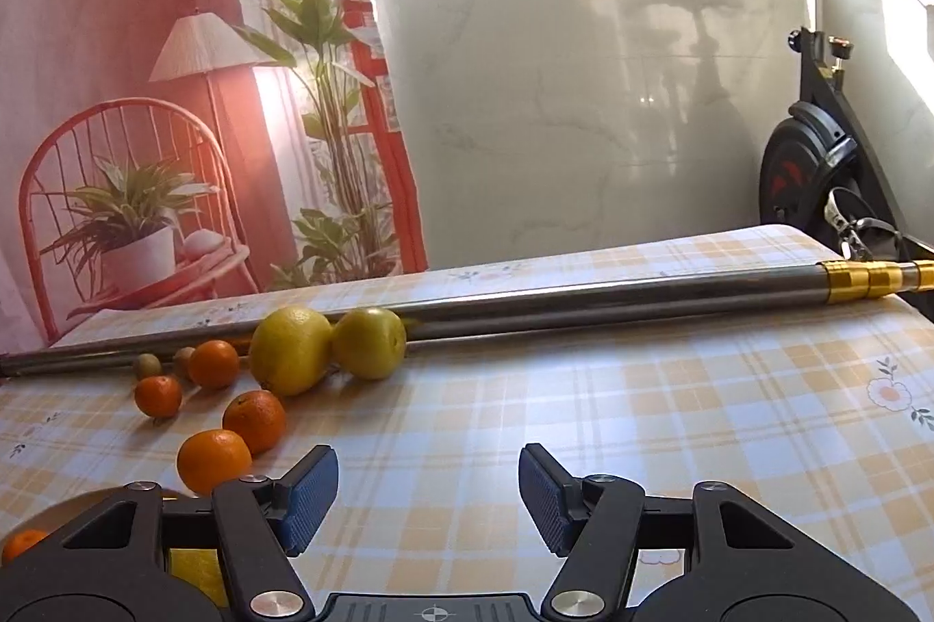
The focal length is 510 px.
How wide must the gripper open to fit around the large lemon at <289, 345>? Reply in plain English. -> Roughly 5 cm.
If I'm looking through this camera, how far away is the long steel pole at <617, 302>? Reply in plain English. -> Approximately 31 cm.
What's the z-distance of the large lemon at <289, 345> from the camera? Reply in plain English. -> Close to 31 cm.
